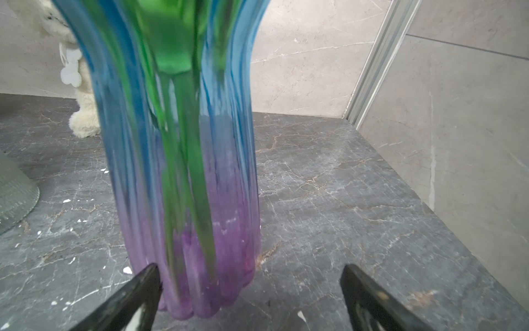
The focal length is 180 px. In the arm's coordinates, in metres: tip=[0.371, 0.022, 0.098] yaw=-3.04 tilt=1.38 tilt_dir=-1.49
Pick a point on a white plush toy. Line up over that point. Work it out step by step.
White plush toy: at (83, 114)
Spot straight below the gripper: (242, 326)
Gap right in the picture ≈ -0.267 m
Gap up in the picture ≈ 0.226 m
Picture right, in the arm's axes = (cos(yaw), sin(yaw)) = (cos(-3.04), sin(-3.04)) = (-0.995, -0.101)
Picture up, in the arm's axes = (-sin(yaw), cos(yaw)) = (0.101, -0.995)
Move = gap right · picture right + gap up · picture up = -0.267 · (-0.995, -0.101) + 0.226 · (0.101, -0.995) = (0.288, -0.198) m
Target = tip + move = (0.371, 0.022) + (0.288, -0.198) = (0.659, -0.176) m
Length of the move = √(0.288² + (-0.198)²) = 0.349 m
Lined up already (within 0.02 m)? 0.349 ≥ 0.02, so no
